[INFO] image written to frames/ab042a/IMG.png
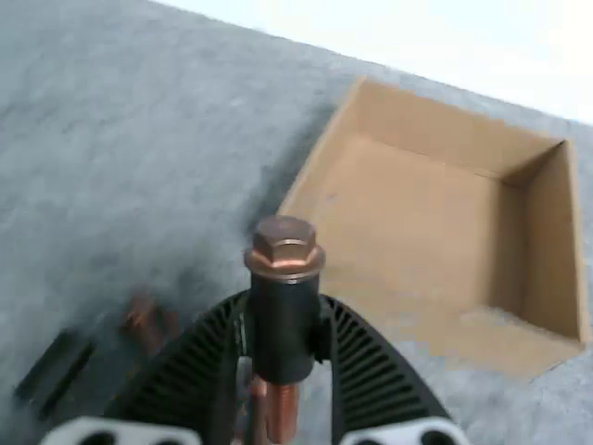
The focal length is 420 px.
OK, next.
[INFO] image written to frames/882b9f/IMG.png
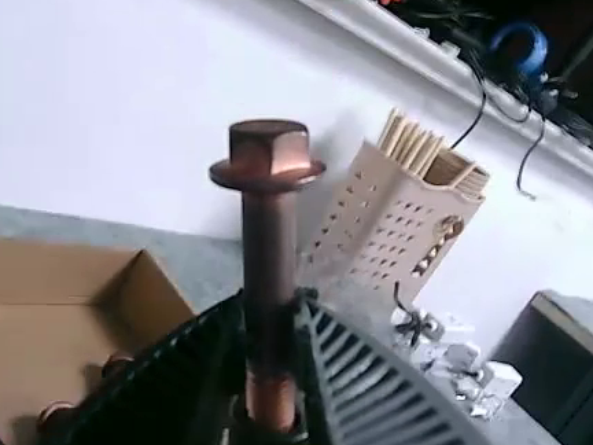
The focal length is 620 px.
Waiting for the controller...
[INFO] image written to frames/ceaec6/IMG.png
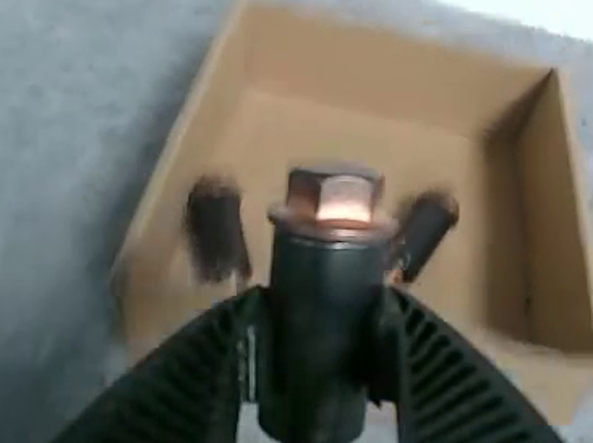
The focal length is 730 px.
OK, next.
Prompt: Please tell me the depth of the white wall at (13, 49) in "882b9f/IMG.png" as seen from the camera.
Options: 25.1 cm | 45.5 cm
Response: 45.5 cm

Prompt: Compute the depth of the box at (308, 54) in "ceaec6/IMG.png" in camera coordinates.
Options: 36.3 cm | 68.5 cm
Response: 36.3 cm

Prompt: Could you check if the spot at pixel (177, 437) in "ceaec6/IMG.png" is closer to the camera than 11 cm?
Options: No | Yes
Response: Yes

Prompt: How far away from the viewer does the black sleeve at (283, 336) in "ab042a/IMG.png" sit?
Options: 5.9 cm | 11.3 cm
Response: 11.3 cm

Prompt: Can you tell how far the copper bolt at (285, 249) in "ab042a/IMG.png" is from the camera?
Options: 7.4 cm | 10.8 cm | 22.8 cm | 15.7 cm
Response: 10.8 cm

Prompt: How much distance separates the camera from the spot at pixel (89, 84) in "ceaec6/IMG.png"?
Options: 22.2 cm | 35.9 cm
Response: 35.9 cm

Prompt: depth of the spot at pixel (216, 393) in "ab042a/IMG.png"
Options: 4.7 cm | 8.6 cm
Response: 8.6 cm

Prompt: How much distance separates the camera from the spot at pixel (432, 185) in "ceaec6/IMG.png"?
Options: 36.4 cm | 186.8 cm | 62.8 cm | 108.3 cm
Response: 36.4 cm

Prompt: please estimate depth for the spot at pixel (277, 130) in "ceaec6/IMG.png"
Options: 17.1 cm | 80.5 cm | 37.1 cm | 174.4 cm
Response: 37.1 cm

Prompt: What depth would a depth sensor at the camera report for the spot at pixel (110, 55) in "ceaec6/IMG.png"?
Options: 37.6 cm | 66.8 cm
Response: 37.6 cm

